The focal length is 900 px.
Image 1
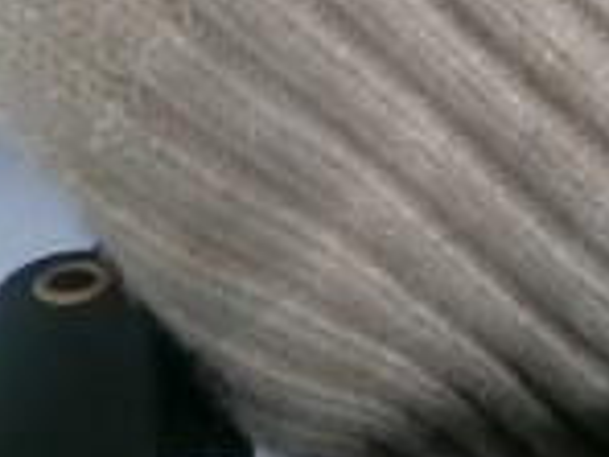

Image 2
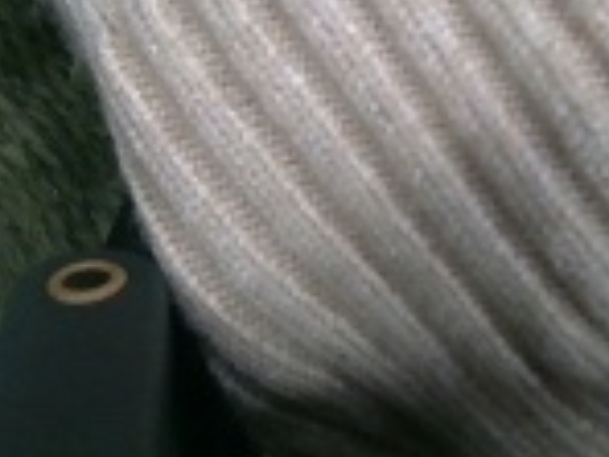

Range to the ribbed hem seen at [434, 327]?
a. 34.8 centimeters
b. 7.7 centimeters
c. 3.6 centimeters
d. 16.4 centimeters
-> b
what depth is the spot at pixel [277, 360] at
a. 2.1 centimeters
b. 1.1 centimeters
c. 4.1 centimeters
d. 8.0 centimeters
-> d
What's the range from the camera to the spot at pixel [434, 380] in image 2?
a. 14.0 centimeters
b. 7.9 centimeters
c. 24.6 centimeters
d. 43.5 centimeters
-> b
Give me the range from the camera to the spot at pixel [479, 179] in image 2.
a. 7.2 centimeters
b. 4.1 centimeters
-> a
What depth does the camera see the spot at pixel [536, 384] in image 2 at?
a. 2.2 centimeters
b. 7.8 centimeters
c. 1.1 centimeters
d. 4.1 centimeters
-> b
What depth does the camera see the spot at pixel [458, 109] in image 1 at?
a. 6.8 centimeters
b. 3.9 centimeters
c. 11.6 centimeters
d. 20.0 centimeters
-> a
